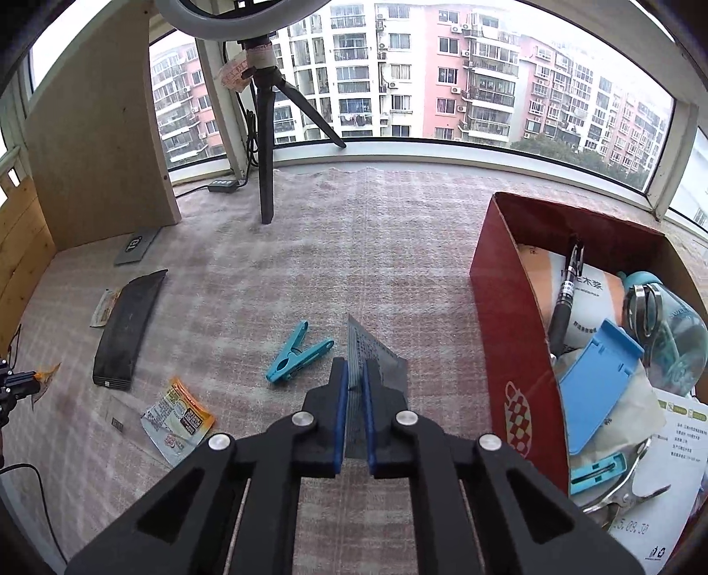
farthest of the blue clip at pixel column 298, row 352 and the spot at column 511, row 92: The spot at column 511, row 92.
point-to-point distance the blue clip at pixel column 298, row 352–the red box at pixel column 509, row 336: 5.8 inches.
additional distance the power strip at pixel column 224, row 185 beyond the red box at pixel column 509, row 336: 8.8 inches.
